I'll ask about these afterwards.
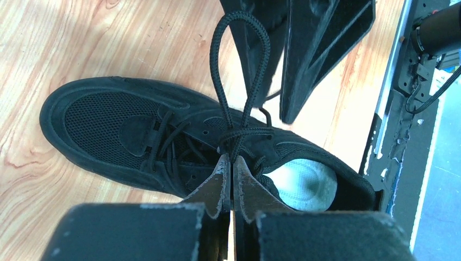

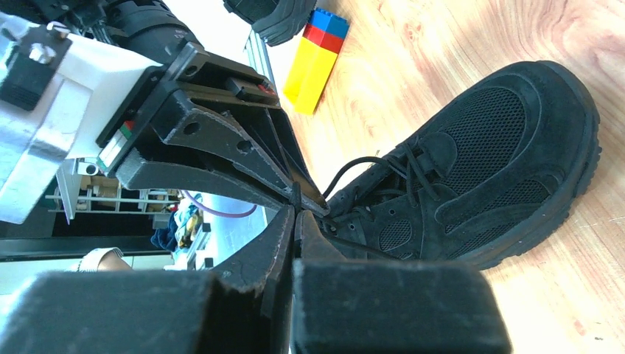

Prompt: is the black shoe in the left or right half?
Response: Right

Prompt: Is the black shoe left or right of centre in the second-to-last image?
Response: Left

